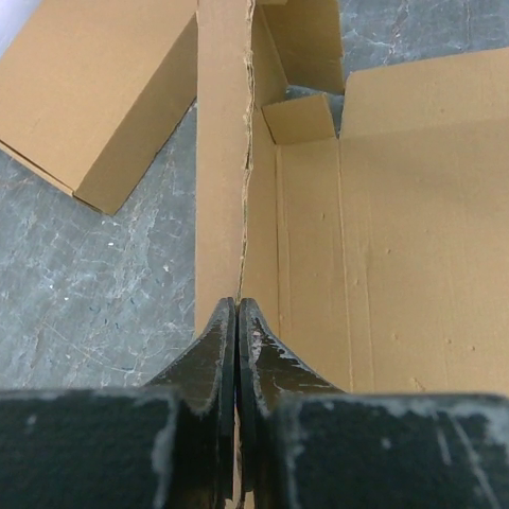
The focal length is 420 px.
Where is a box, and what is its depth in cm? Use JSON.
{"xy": [91, 87], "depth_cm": 39.0}
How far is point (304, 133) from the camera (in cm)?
37.5
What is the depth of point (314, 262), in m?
0.360
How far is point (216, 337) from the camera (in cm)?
10.4
